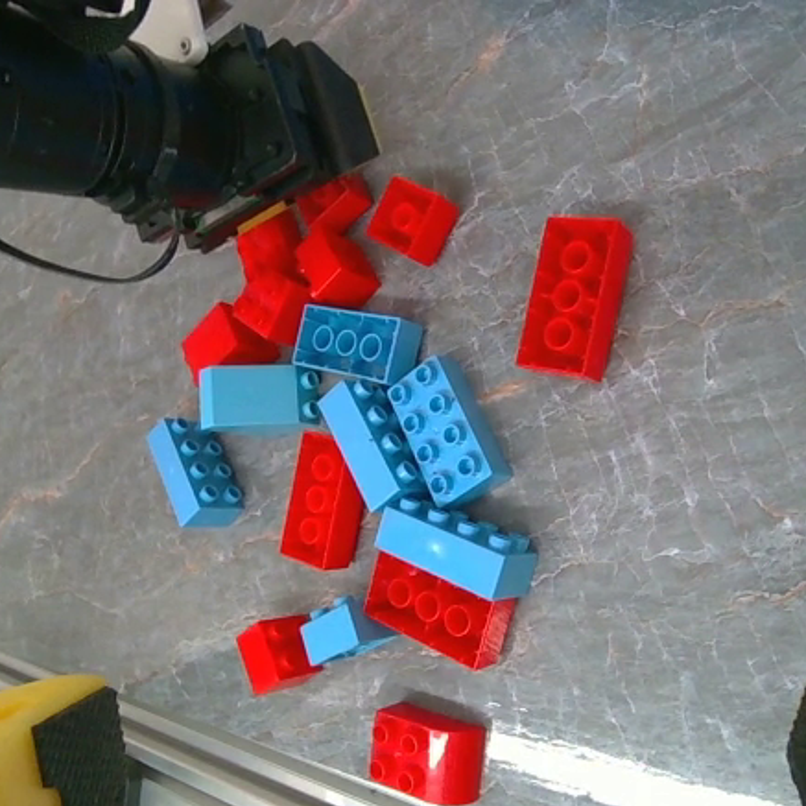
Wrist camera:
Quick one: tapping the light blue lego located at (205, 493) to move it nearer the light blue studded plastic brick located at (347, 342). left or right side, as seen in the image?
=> left
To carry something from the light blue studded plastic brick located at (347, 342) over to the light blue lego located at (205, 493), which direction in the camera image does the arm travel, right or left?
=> left
